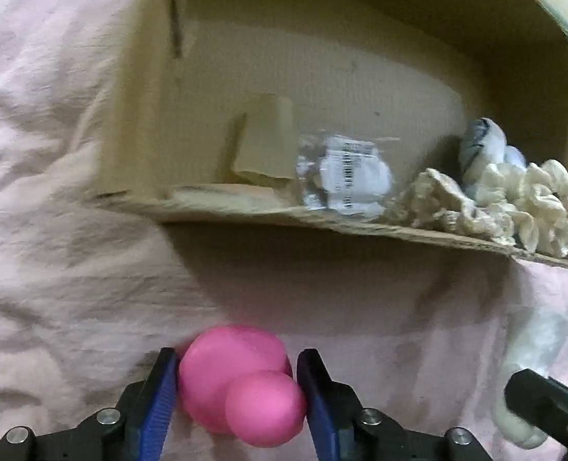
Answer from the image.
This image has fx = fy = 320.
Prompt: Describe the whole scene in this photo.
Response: An open cardboard box holding a small clear packet, a beige piece and some ruffled cream fabric rests on a wrinkled, pale pink cloth. Below it, a bright pink rounded object sits between the dark fingers of a gripper. A whitish object and another dark mechanical part are partly visible at the right edge.

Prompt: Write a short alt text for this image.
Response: A gripper's dark fingers on either side of a bright pink rounded object, below an open cardboard box on a pale pink cloth.

Prompt: distance from camera to the pink bedspread located at (10, 230)? I need it in cm.
Response: The camera is separated from the pink bedspread located at (10, 230) by 11.5 centimeters.

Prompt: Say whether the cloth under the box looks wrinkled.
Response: Yes, the cloth has visible creases and folds.

